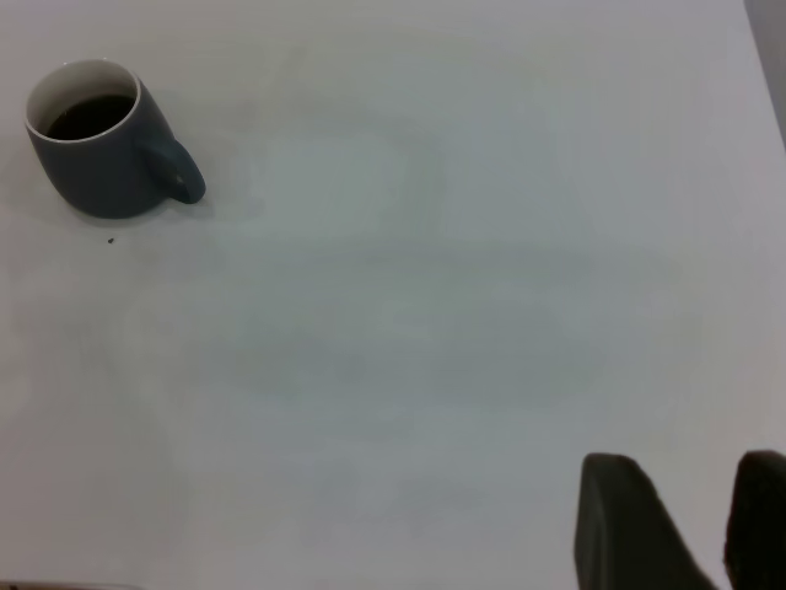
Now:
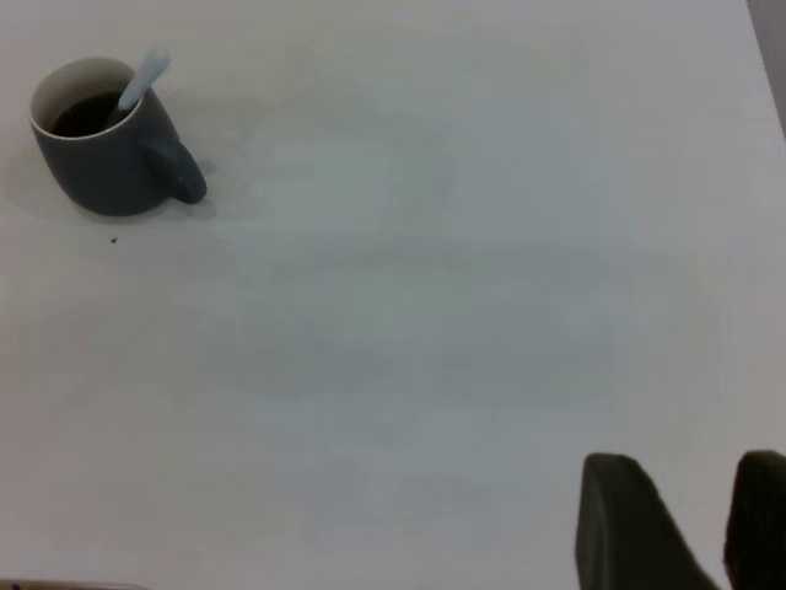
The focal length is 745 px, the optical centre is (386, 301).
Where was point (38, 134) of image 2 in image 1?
[34, 137]
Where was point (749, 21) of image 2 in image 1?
[746, 20]
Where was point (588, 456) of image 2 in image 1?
[587, 456]
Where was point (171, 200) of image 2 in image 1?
[169, 201]
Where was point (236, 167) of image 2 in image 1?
[233, 169]
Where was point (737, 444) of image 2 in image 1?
[735, 443]
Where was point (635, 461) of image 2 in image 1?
[634, 461]
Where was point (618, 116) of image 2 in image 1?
[615, 115]
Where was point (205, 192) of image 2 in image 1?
[204, 192]
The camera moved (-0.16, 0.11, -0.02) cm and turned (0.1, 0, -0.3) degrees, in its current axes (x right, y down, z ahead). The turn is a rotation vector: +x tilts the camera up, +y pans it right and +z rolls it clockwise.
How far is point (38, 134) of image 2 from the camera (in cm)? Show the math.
Match in image 1: (34, 137)
Lens distortion: small
Without the rotation = (34, 137) rotated by (-0.1, 0, 0.3) degrees = (35, 137)
Shift in x = 35 - 38 = -3 px, too small to triangulate
Depth ≈ 51.3 cm
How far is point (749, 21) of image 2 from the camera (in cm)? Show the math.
Match in image 1: (746, 20)
Lens distortion: small
Without the rotation = (746, 20) rotated by (-0.1, 0, 0.3) degrees = (747, 23)
Shift in x = 747 - 749 = -2 px, too small to triangulate
Depth ≈ 67.8 cm
